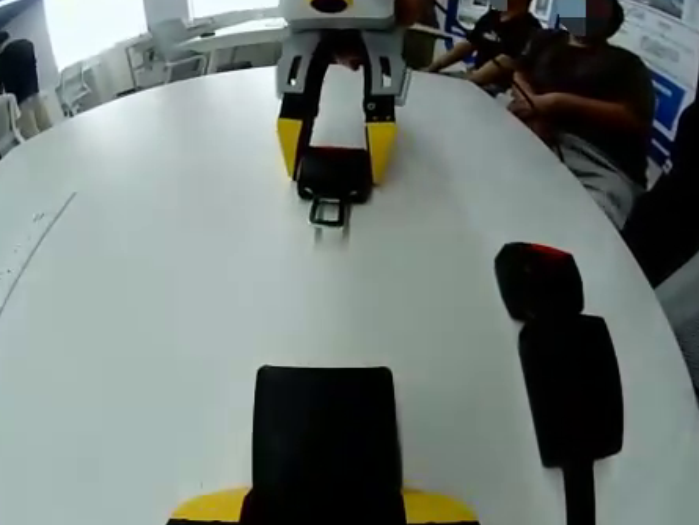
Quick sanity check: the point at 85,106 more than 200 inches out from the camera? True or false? False.
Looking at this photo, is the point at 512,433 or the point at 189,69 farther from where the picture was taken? point at 189,69
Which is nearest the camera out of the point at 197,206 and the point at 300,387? point at 300,387
